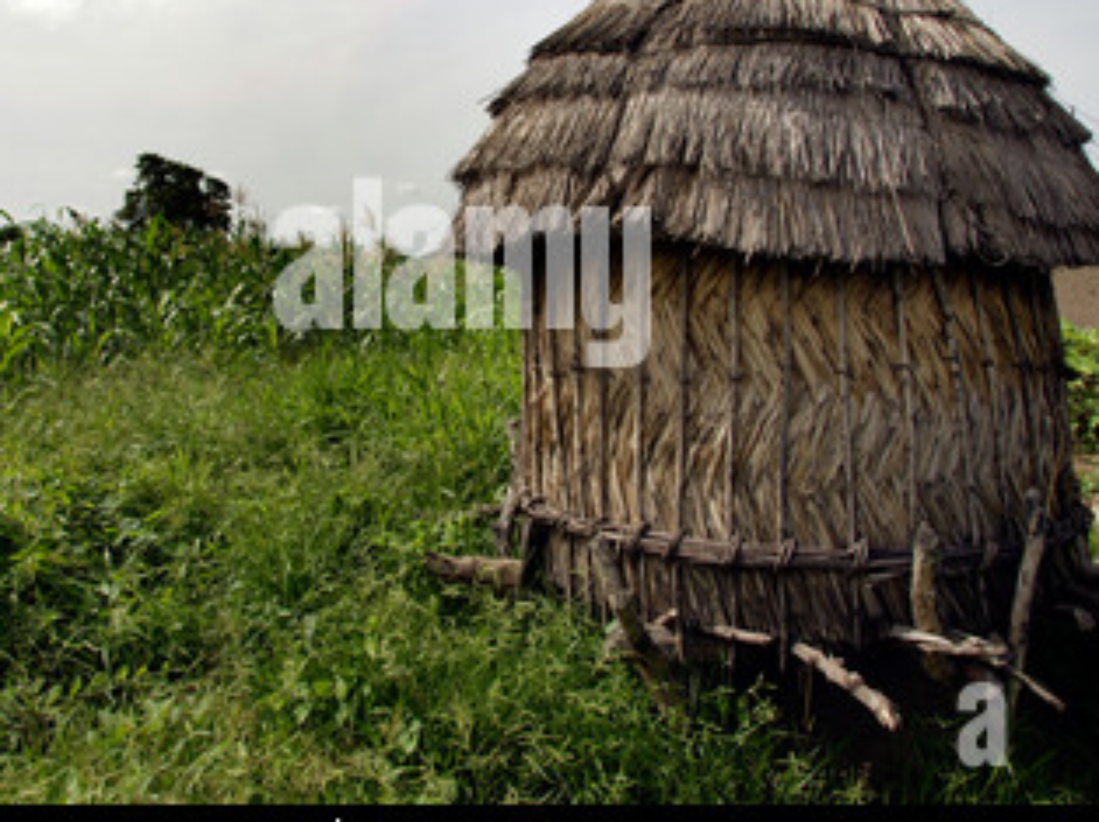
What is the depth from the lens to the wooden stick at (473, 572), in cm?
391.3
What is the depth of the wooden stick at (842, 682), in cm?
308.6
